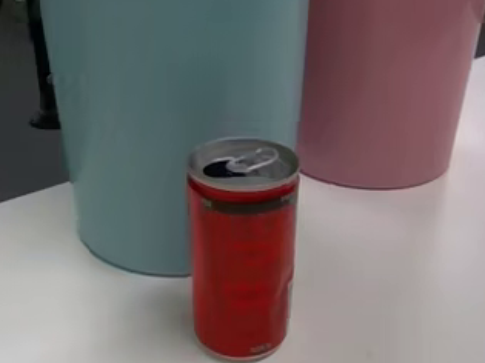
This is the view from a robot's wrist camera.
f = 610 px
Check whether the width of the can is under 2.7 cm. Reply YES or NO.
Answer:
NO.
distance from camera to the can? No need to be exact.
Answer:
Approximately 27 cm.
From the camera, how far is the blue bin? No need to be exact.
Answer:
Approximately 29 cm.
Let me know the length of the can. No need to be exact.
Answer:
Approximately 11 cm.
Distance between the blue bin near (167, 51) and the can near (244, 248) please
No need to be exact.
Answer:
Approximately 10 cm.
